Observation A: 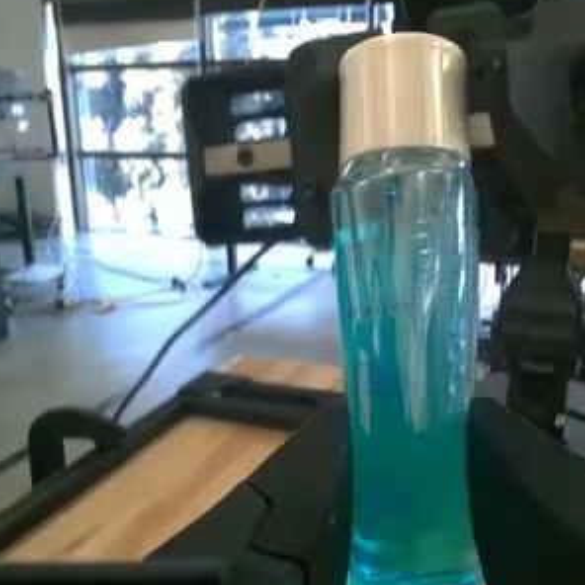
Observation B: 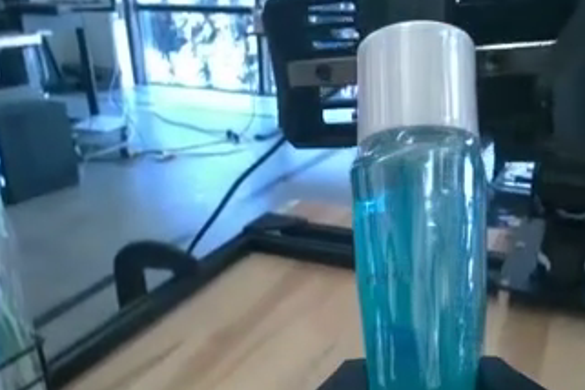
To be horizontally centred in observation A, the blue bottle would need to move left.
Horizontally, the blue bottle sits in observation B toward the right.
